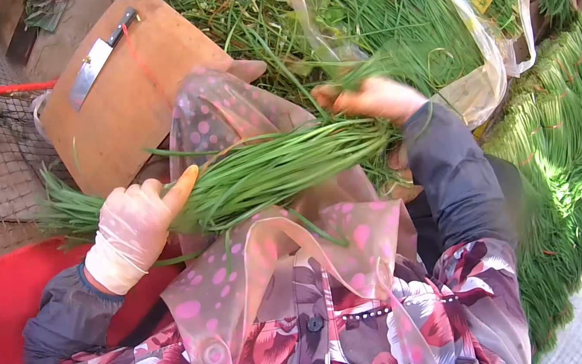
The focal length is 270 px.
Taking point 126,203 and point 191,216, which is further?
point 191,216

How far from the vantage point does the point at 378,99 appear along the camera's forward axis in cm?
30.8

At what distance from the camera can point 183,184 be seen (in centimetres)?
26.1

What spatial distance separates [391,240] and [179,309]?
19.7 cm

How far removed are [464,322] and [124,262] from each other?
0.31 metres

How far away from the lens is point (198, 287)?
23.6 cm

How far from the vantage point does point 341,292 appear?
0.21m

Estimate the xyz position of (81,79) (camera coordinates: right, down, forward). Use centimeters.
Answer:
(-48.6, -23.4, 44.8)

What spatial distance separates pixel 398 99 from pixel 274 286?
256 mm

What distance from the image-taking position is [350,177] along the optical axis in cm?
46.3

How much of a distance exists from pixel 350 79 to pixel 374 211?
178 millimetres

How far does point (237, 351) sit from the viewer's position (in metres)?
0.16

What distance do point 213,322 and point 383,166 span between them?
0.62 meters

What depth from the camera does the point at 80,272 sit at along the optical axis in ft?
0.66

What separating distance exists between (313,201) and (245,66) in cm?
29.5

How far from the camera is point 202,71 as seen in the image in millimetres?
353

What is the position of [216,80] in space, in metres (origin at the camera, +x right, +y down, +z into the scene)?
(-0.104, -0.143, 0.350)

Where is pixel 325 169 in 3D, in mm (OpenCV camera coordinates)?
(43, -15, 326)

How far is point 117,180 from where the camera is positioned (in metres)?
0.48
